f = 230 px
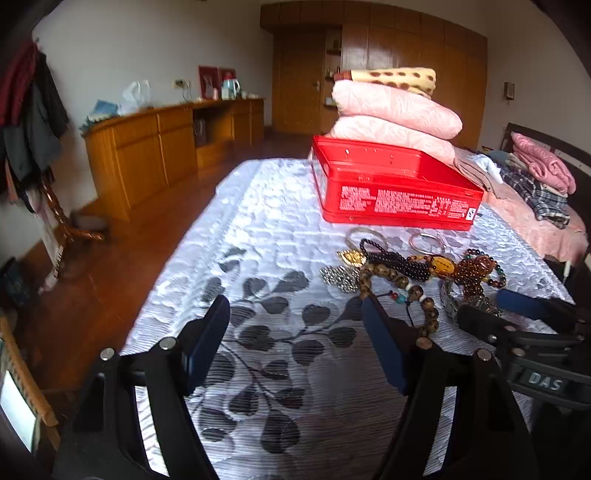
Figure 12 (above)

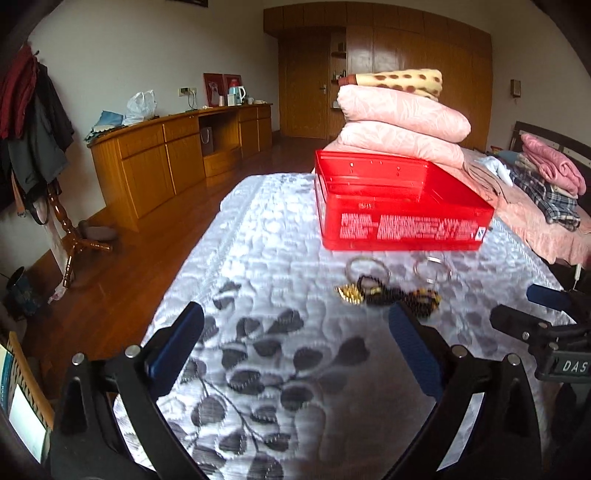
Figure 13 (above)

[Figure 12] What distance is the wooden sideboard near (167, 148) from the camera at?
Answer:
136.2 centimetres
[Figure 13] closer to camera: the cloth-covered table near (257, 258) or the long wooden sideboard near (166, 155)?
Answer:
the cloth-covered table
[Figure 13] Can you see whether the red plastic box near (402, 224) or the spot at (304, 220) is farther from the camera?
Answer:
the spot at (304, 220)
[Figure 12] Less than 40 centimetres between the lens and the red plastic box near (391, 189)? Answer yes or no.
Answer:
yes
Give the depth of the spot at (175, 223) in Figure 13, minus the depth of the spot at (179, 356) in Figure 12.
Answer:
129.5 centimetres
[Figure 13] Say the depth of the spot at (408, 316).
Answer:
8.8 centimetres
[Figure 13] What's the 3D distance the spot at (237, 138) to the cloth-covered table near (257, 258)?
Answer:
229.0 centimetres
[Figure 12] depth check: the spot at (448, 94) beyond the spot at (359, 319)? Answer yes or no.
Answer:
yes
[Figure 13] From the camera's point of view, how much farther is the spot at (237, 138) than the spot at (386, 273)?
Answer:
193.2 centimetres
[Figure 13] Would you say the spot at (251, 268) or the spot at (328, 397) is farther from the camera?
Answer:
the spot at (251, 268)
